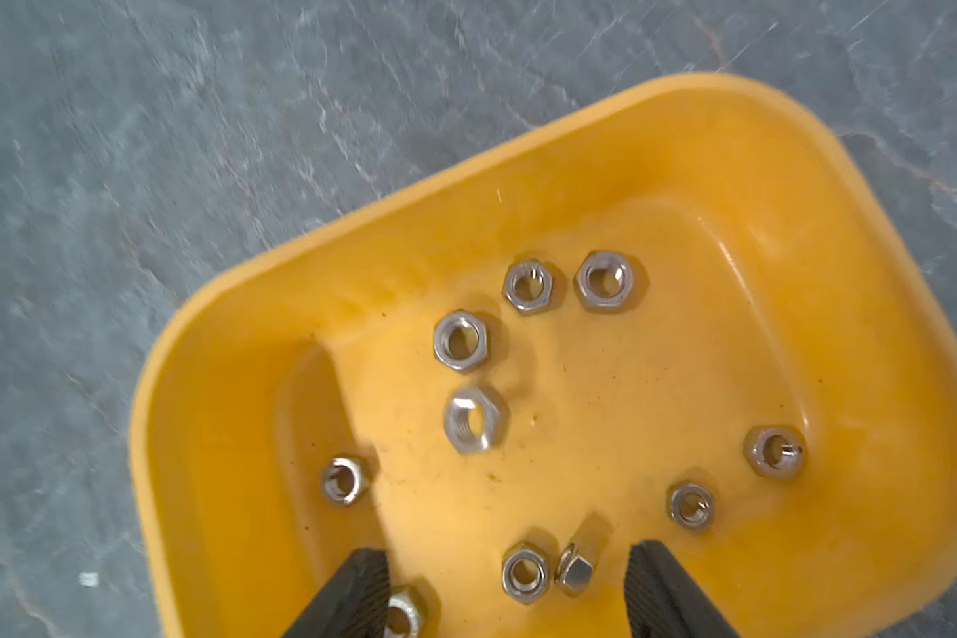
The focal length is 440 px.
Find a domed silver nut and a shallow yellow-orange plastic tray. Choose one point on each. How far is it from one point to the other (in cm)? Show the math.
Domed silver nut: pixel (462, 347), depth ~ 20.3 cm
Shallow yellow-orange plastic tray: pixel (781, 322), depth ~ 19.0 cm
Offset across the image ~ 13.9 cm
Depth offset = 20.3 - 19.0 = 1.3 cm
Total distance = sqrt(offset across the image**2 + depth offset**2) = sqrt(13.9**2 + 1.3**2) = 14.0 cm
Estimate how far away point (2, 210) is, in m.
0.234
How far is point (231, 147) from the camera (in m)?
0.232
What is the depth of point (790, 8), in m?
0.229
